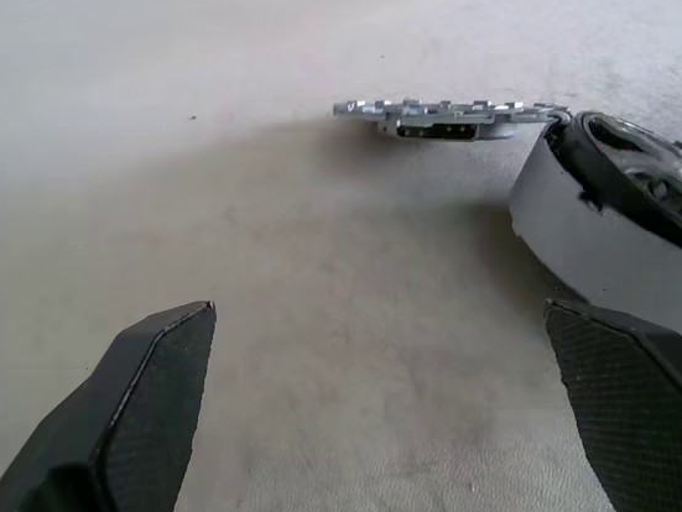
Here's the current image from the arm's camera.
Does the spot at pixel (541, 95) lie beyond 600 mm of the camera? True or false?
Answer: false
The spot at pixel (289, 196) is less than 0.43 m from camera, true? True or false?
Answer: true
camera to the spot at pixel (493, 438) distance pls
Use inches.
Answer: 5 in
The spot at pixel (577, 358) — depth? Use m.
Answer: 0.09 m
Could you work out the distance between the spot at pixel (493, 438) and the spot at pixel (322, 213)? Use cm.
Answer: 9 cm
